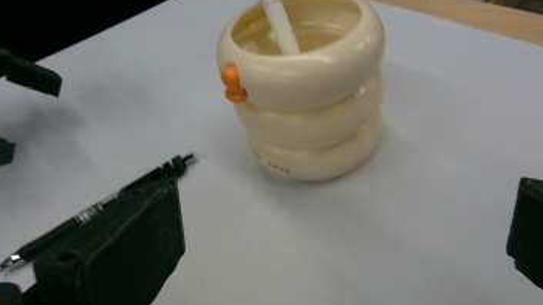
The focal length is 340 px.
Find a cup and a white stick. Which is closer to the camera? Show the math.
Cup: at (305, 96), depth ~ 17.8 cm
White stick: at (269, 3), depth ~ 21.1 cm
Comparison: 17.8 < 21.1
Answer: cup
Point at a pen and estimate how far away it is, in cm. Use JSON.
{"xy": [174, 169], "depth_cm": 26.0}
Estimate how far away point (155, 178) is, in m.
0.26
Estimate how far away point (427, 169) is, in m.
0.24
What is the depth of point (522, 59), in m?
0.30
